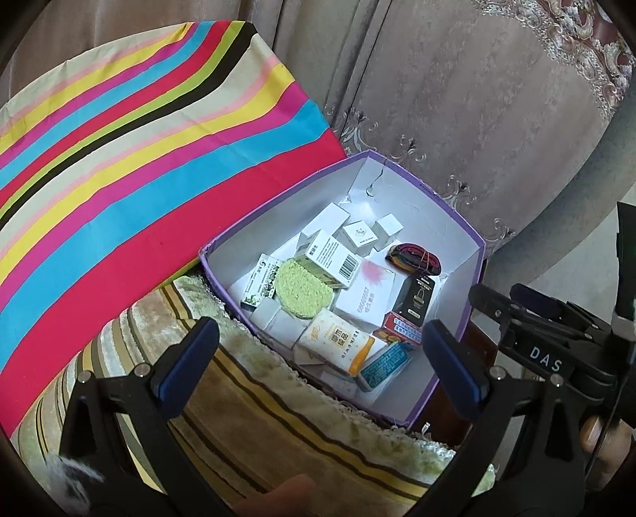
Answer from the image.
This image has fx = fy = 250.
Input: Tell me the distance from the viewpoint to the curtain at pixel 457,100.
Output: About 644 mm.
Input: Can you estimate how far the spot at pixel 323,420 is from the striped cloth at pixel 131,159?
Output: About 364 mm.
